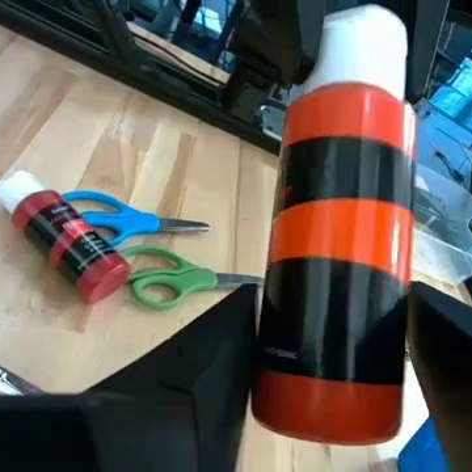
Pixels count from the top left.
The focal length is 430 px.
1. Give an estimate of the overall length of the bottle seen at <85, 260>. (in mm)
101
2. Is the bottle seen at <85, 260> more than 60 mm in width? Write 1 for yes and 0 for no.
0
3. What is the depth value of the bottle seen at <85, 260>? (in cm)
26.1
